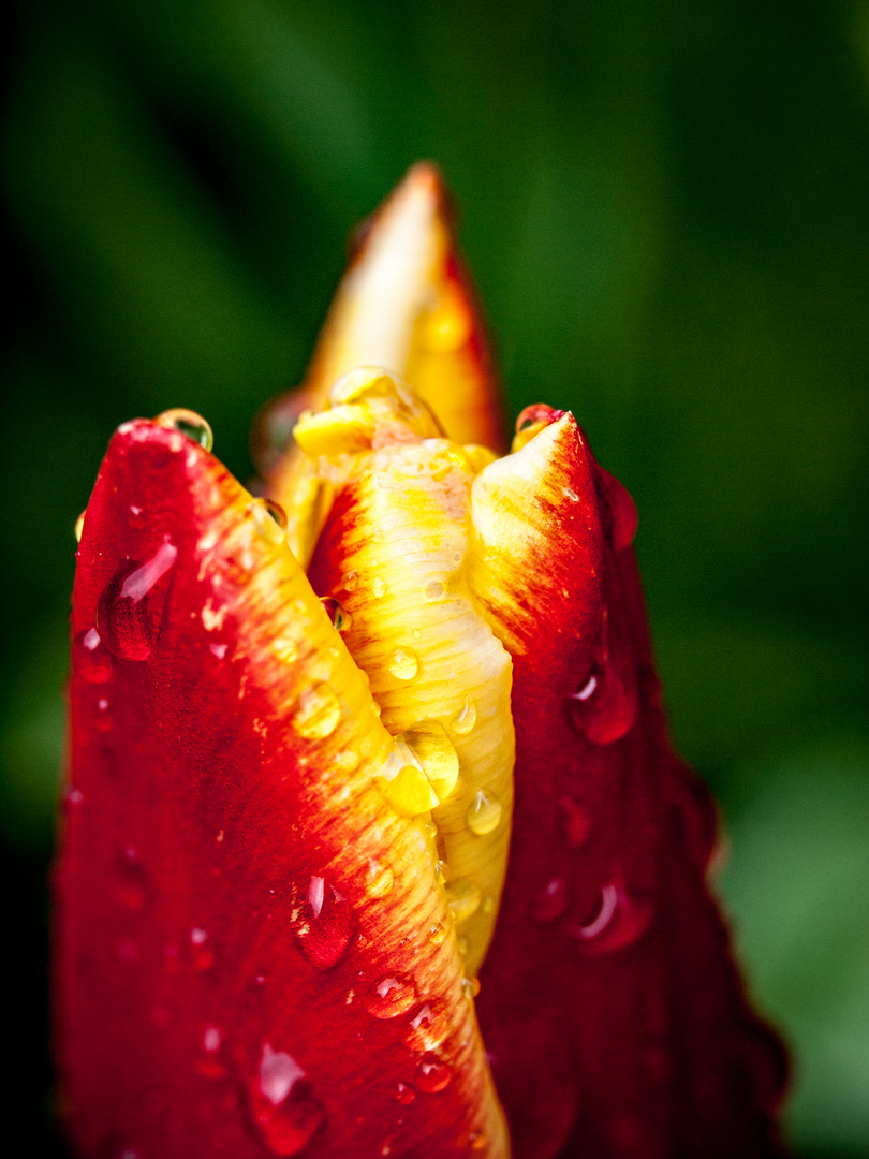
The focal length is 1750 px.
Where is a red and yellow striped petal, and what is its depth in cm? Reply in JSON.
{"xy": [422, 647], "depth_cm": 7.0}
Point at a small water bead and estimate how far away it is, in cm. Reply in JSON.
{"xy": [133, 605], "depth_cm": 6.8}
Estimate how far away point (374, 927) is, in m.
0.069
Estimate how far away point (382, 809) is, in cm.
6.8
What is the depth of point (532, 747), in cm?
7.2
